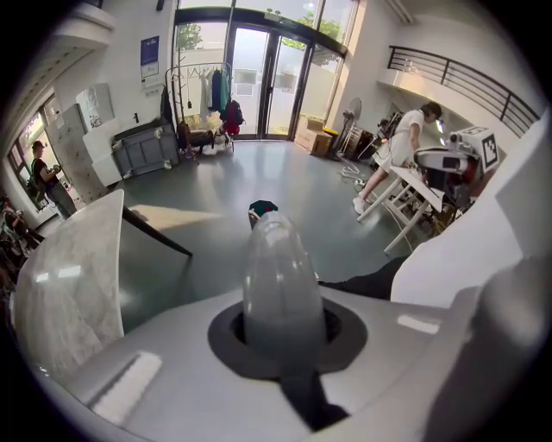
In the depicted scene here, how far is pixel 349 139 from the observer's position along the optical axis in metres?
2.619

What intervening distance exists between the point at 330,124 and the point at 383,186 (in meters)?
1.961

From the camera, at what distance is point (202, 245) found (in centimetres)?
95.1

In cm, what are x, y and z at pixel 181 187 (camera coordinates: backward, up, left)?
(-133.9, 38.9, 117.2)

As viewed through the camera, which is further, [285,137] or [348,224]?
[285,137]

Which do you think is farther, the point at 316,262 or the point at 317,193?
the point at 317,193

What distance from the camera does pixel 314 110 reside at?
8.146 feet

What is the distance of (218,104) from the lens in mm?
1418

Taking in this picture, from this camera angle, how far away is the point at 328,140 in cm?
239.5

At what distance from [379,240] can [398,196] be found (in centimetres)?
94.3

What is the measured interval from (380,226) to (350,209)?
466 mm

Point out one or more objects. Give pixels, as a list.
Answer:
- person (402, 139)

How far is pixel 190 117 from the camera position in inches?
61.94

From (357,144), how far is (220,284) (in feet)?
11.793

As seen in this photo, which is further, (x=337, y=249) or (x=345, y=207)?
(x=345, y=207)

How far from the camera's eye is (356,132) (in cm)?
240.9

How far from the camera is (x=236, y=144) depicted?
7.678 ft

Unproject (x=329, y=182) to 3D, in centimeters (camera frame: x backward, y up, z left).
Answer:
(-186.5, 56.8, -76.8)
